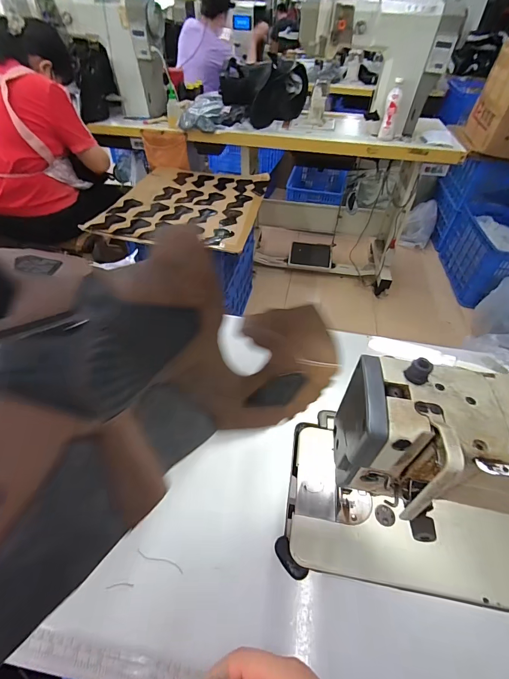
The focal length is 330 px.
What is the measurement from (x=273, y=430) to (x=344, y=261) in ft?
5.482

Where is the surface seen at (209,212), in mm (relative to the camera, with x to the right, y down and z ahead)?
(-179, -503, 1289)

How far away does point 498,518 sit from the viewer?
0.413 meters

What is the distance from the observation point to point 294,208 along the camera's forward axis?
207.8cm

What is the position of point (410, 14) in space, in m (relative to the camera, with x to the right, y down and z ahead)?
(0.548, -1.144, 1.148)

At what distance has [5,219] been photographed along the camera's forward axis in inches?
50.66

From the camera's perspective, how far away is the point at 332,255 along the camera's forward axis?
2001 millimetres

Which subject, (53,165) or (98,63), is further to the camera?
(98,63)

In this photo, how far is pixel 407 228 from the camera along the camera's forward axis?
2.193 meters

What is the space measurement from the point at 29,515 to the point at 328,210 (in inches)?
80.18

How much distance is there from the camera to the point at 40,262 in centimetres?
45.5

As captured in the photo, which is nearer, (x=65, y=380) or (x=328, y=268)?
(x=65, y=380)

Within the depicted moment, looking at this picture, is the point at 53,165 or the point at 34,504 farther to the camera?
the point at 53,165

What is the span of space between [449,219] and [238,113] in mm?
1520

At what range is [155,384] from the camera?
31.0cm

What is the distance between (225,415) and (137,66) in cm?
172.7

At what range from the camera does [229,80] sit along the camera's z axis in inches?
54.64

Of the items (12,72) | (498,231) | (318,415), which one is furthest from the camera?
(498,231)

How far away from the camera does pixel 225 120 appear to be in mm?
1469

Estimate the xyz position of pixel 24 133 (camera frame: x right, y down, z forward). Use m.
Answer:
(-0.752, -0.675, 1.067)

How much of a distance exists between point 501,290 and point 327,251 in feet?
2.993

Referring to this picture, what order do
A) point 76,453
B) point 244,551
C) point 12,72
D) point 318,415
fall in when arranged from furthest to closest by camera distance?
point 12,72, point 318,415, point 244,551, point 76,453

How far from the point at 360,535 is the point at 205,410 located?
239mm
